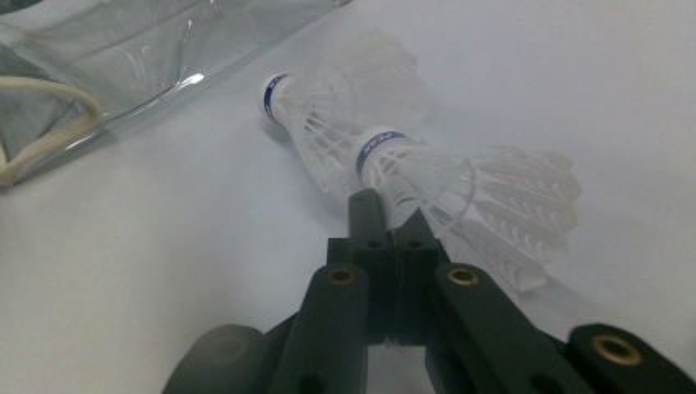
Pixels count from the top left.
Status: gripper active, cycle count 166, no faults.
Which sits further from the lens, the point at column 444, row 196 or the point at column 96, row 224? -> From the camera's viewpoint, the farther of the point at column 96, row 224 and the point at column 444, row 196 is the point at column 96, row 224.
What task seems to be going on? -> Picking up a shuttlecock
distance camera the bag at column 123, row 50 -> The range from the camera to the bag at column 123, row 50 is 10.4 inches.
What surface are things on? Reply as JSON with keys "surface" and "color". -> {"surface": "plain flat surface", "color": "white"}
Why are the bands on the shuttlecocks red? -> The bands on the shuttlecocks are blue, not red.
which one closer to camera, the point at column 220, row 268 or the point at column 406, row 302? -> From the camera's viewpoint, the closer of the point at column 220, row 268 and the point at column 406, row 302 is the point at column 406, row 302.
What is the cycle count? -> 166 cycles
